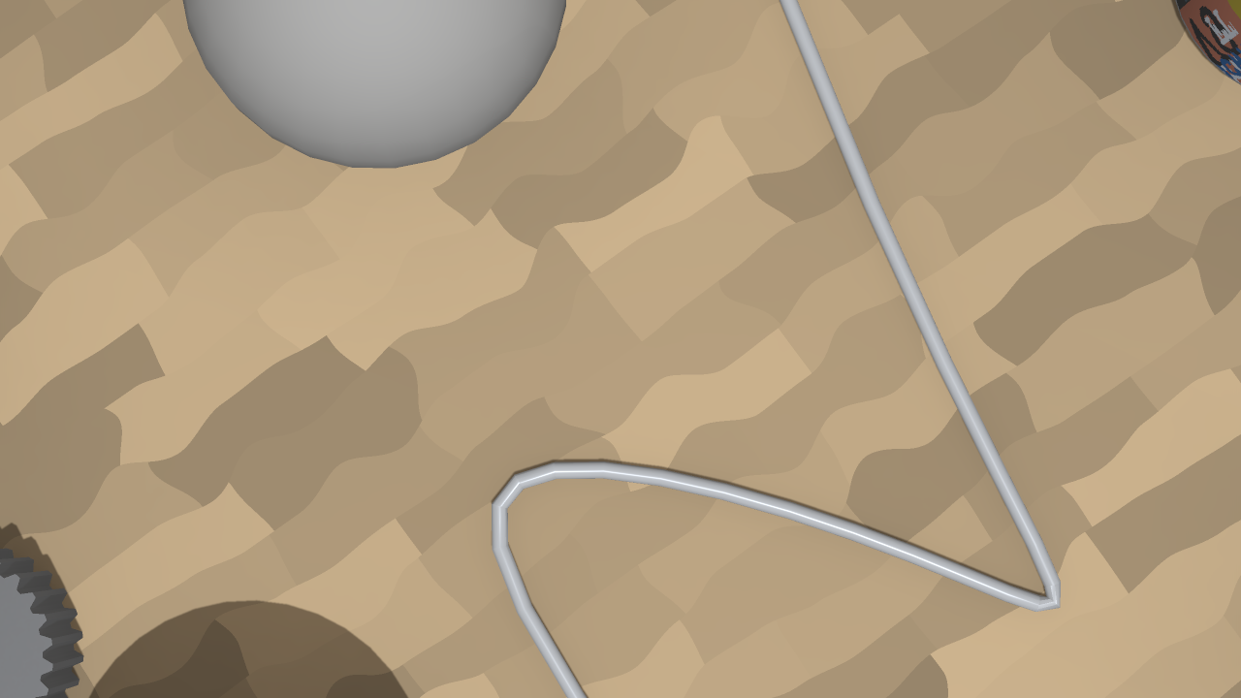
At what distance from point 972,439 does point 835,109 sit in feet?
0.219

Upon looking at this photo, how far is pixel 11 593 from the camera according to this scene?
386 mm

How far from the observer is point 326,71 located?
1.167ft

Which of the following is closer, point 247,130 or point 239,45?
point 239,45

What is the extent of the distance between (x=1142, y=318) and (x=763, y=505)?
79 mm

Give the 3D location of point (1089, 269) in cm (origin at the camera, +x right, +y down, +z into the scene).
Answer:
(8.8, -1.5, 41.2)

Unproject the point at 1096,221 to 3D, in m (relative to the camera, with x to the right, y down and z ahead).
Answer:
(0.089, -0.024, 0.413)

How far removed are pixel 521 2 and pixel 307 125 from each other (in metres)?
0.041

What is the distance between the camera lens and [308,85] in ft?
1.176

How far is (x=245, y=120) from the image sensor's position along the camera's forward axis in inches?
16.30

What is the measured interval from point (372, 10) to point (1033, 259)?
0.450 ft

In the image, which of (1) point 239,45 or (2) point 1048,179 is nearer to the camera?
(1) point 239,45

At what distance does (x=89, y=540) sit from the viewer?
40.8 cm

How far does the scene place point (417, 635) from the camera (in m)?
0.407

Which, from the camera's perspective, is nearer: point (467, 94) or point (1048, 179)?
point (467, 94)

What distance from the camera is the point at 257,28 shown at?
0.356 meters

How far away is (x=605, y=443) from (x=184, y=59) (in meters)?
0.107

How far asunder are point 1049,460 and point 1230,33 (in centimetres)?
8.4

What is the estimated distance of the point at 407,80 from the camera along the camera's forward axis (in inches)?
14.08

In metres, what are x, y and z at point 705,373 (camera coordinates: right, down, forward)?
(0.016, 0.005, 0.411)

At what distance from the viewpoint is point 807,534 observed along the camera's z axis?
1.340ft
